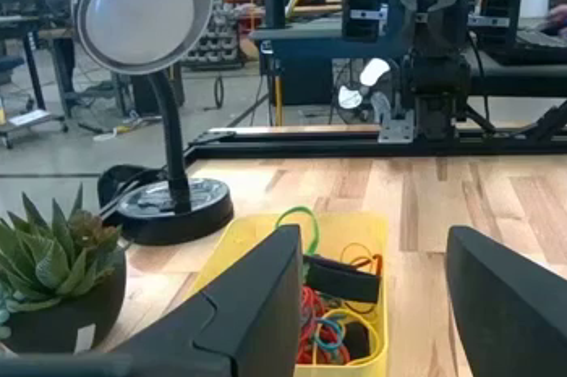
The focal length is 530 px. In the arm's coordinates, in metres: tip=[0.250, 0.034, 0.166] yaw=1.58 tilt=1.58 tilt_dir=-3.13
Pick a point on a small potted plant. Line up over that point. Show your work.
Small potted plant: at (49, 287)
Where the gripper would land: below the picture
Error right in the picture ≈ -0.205 m
Error up in the picture ≈ 0.201 m
Picture right, in the arm's axes = (cos(yaw), sin(yaw)) = (cos(1.58), sin(1.58)) = (-0.009, 1.000)
Picture up, in the arm's axes = (-sin(yaw), cos(yaw)) = (-1.000, -0.009)
Move = error right · picture right + error up · picture up = -0.205 · (-0.009, 1.000) + 0.201 · (-1.000, -0.009) = (-0.199, -0.207) m
New position = tip + move = (0.250, 0.034) + (-0.199, -0.207) = (0.051, -0.173) m
Distance to move = √((-0.199)² + (-0.207)²) = 0.287 m
Lined up already (within 0.02 m)? 0.287 ≥ 0.02, so no
